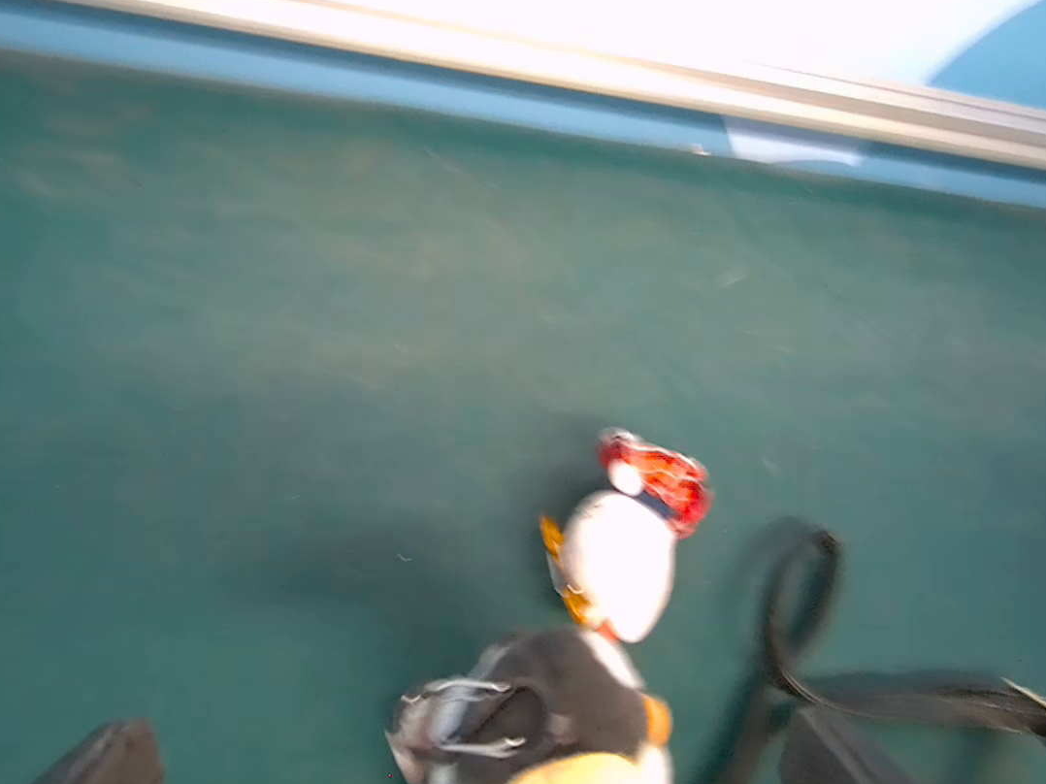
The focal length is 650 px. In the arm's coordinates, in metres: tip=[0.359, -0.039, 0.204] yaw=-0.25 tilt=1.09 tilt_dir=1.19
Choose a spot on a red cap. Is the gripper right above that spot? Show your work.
Red cap: at (666, 479)
Spot straight below the gripper: (361, 769)
Offset right in the image ≈ 0.120 m
Offset up in the image ≈ 0.100 m
Image right, in the arm's axes = (cos(yaw), sin(yaw)) = (cos(-0.25), sin(-0.25)) = (0.969, -0.247)
Image up, in the arm's axes = (-sin(yaw), cos(yaw)) = (0.247, 0.969)
Move = offset right · image right + offset up · image up = 0.120 · (0.969, -0.247) + 0.100 · (0.247, 0.969) = (0.141, 0.067) m
Target = tip + move = (0.359, -0.039) + (0.141, 0.067) = (0.500, 0.028) m
Distance to move = √(0.141² + 0.067²) = 0.156 m
Lined up (within 0.02 m)? 0.156 ≥ 0.02, so no
